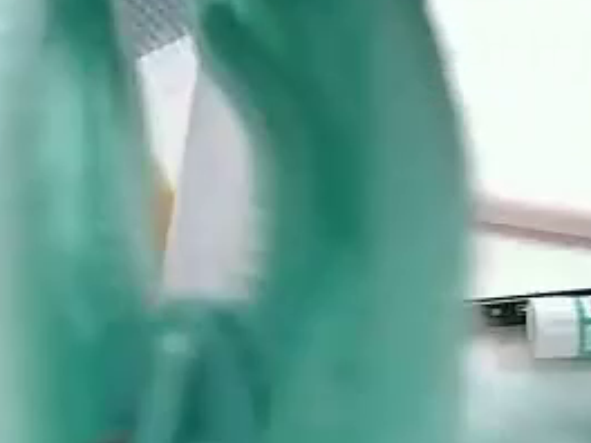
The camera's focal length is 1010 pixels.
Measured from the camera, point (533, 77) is 50.5 cm away.
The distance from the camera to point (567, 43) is 53.0 cm.
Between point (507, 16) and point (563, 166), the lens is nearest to point (563, 166).
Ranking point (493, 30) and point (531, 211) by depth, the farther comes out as point (493, 30).
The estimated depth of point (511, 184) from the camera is 42.9 cm.
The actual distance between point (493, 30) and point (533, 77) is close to 5.8 cm.
